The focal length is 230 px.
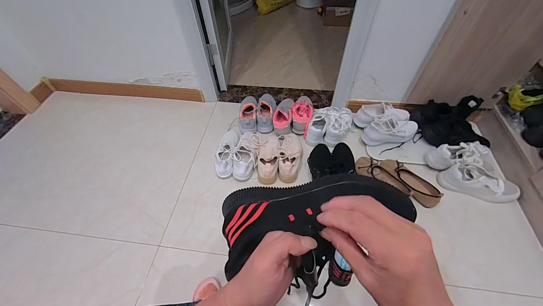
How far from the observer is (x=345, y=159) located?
95.5cm

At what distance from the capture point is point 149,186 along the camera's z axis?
981 mm

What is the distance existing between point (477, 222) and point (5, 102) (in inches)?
84.69

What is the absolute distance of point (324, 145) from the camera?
3.385 feet

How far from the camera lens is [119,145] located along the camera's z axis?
1.13m

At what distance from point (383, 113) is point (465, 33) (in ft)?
1.24

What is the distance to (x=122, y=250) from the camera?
2.671 ft

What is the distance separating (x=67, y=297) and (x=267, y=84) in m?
1.22

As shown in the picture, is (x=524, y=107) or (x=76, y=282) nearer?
(x=76, y=282)

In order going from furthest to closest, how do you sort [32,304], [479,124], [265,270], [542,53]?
[479,124] > [542,53] > [32,304] > [265,270]

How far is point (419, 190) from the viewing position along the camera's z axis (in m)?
0.86

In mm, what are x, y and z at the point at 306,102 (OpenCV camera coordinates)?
(172, -246, 1135)

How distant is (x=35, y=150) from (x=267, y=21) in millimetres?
1688

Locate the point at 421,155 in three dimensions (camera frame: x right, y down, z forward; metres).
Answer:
(0.637, 0.009, 0.986)

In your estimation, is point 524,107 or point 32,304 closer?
point 32,304

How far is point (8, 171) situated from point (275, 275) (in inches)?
55.27

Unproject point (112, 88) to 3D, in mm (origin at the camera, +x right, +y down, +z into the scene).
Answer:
(-1085, -440, 1591)

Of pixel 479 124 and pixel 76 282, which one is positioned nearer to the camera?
pixel 76 282

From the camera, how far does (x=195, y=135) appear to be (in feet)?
3.74

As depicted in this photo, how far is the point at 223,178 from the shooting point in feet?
3.20

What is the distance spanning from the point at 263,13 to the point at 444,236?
6.457ft

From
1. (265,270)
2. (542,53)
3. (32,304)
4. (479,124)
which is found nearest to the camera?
(265,270)

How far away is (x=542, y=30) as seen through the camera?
789 mm
